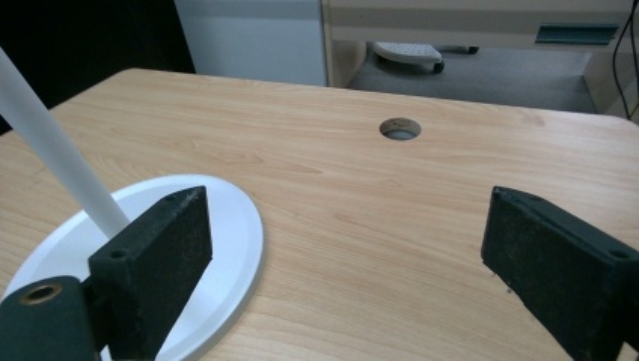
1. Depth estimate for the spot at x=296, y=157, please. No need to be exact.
0.37 m
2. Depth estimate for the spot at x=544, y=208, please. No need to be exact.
0.08 m
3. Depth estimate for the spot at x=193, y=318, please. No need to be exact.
0.23 m
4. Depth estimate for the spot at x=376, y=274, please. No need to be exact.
0.25 m
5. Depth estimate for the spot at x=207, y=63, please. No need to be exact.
1.71 m
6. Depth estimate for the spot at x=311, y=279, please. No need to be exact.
0.26 m
